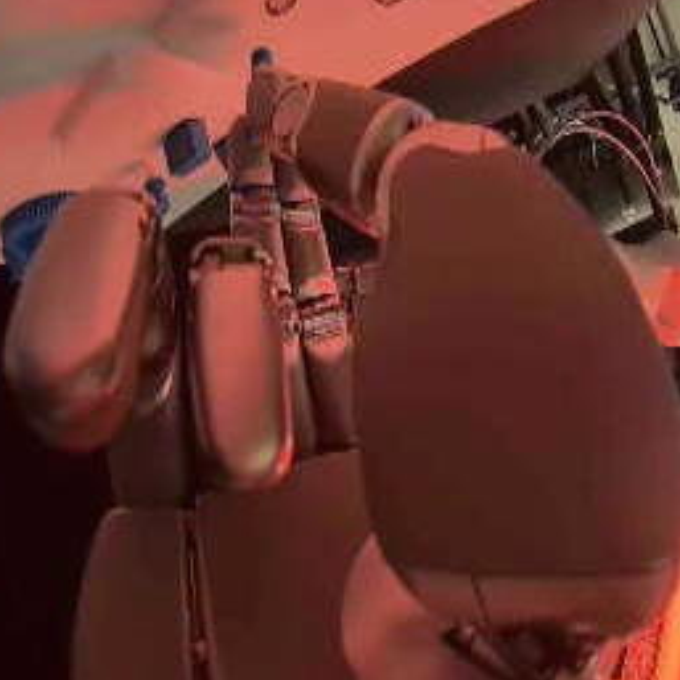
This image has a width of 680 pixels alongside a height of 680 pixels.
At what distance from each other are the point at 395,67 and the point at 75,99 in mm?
177

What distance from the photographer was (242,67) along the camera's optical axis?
5.26 inches

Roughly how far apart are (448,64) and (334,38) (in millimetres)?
140

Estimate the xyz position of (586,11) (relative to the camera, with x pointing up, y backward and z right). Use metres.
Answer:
(0.216, -0.200, 0.212)

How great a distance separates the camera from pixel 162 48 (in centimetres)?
10.4

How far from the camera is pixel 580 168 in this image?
43.39 inches

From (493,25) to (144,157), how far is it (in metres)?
0.233

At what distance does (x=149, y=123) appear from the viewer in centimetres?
14.3

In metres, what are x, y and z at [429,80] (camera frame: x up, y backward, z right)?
(0.168, -0.250, 0.072)

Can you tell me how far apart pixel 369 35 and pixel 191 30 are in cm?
9.0

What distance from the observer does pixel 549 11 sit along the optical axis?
0.617ft

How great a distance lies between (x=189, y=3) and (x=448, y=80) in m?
0.246

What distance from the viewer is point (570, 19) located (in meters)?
0.207

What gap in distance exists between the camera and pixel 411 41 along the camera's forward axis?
0.544 ft

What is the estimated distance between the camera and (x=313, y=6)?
0.366 feet

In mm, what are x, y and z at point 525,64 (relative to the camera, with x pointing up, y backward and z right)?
(225, -290, 194)

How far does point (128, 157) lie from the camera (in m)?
0.161
